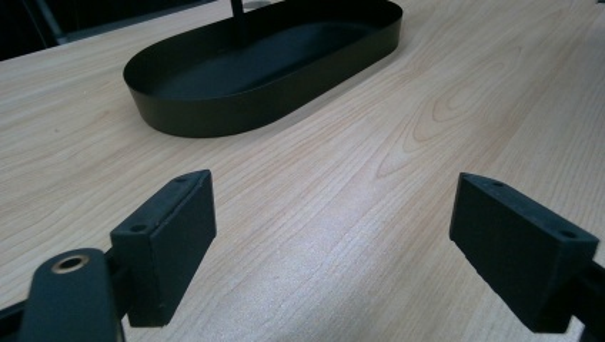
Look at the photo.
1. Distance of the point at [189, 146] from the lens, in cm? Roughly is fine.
About 22 centimeters
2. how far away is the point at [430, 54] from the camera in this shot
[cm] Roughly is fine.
About 31 centimeters
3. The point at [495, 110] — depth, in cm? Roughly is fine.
About 23 centimeters
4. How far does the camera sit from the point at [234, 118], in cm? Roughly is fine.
About 22 centimeters
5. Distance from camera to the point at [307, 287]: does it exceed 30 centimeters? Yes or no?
No
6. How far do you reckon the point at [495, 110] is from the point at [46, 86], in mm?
About 416 millimeters
